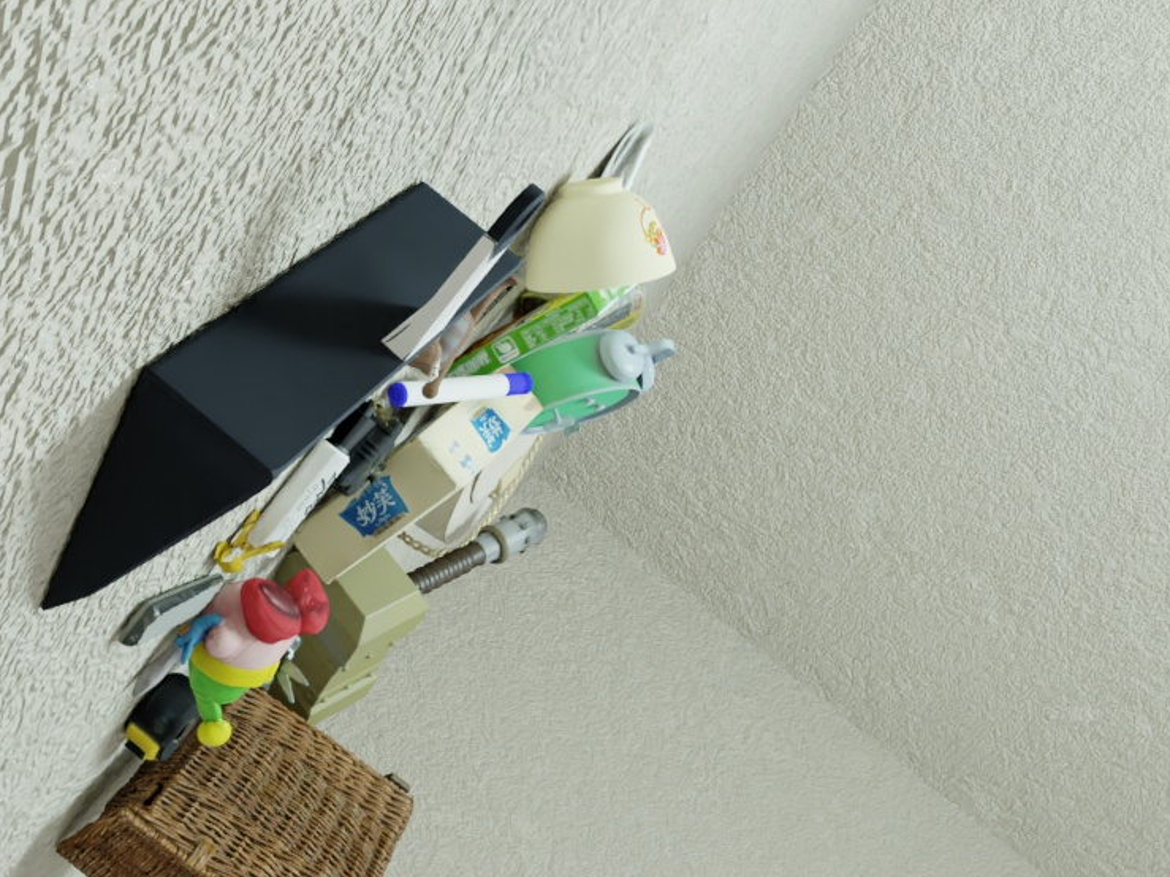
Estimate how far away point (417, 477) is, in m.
1.168
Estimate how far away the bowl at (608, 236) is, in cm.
113.2
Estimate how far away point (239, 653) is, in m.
1.000
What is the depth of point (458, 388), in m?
1.120
